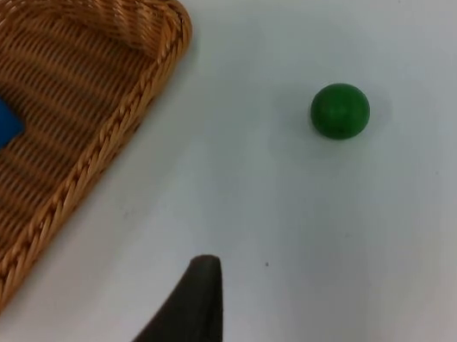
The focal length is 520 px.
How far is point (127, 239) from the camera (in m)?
0.38
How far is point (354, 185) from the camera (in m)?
0.40
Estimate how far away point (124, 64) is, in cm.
43.1
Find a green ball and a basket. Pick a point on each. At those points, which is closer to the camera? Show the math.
Green ball: at (341, 108), depth ~ 38.4 cm
Basket: at (76, 42), depth ~ 44.0 cm
Comparison: 38.4 < 44.0
Closer to the camera: green ball
